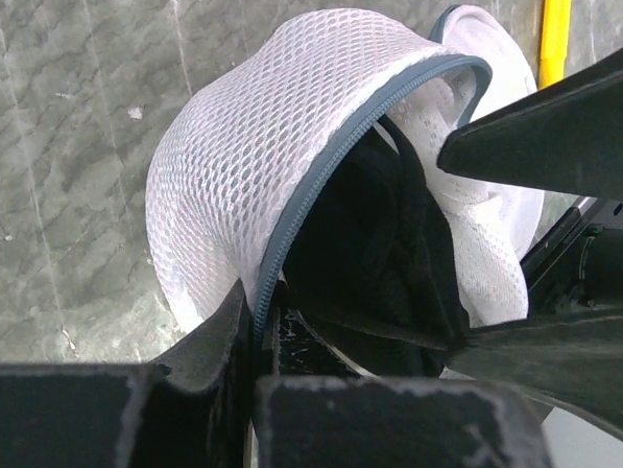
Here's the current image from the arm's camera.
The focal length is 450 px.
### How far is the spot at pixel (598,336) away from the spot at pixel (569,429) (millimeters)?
Around 390 millimeters.

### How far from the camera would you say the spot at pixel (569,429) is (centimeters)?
Around 39.9 centimeters.

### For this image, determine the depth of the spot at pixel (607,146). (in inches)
Around 4.9 inches.

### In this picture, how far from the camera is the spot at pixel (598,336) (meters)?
Around 0.082 meters.

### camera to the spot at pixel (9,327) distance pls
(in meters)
Around 0.178 meters.

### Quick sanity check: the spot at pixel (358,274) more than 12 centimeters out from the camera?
Yes.

